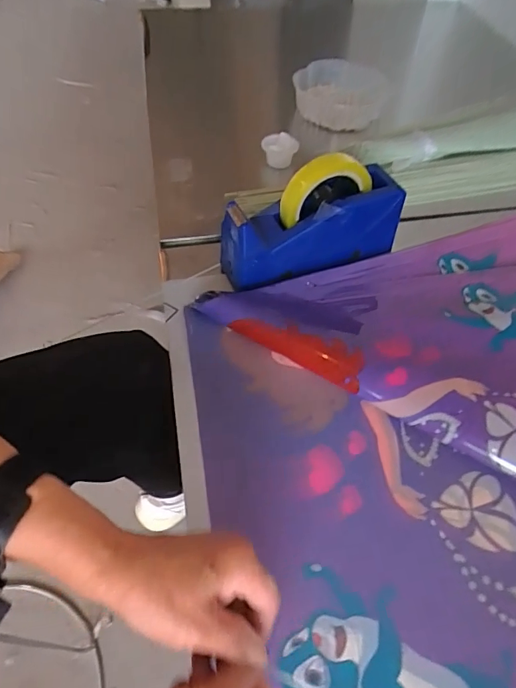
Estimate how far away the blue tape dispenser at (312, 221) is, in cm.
50.0
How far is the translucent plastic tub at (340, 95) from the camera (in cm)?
75.0
